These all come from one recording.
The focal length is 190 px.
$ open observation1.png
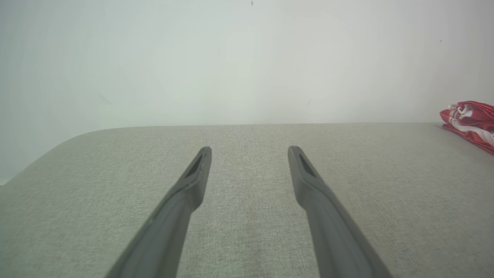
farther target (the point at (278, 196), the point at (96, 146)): the point at (96, 146)
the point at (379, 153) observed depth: 31.2 cm
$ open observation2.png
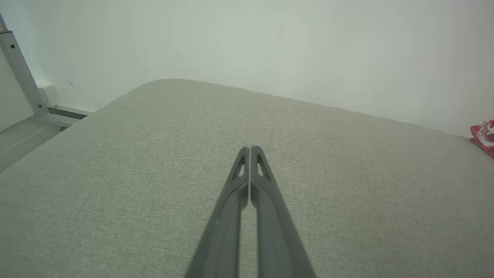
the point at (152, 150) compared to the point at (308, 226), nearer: the point at (308, 226)
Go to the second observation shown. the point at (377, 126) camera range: 41.2 cm
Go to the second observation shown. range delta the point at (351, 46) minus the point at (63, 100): -20.1 cm
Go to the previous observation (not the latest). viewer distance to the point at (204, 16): 44.1 cm
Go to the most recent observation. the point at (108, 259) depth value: 15.4 cm
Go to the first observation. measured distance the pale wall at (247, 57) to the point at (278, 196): 40.6 cm
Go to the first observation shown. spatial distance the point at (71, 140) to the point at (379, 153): 58.3 cm
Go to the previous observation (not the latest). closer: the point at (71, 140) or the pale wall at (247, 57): the point at (71, 140)
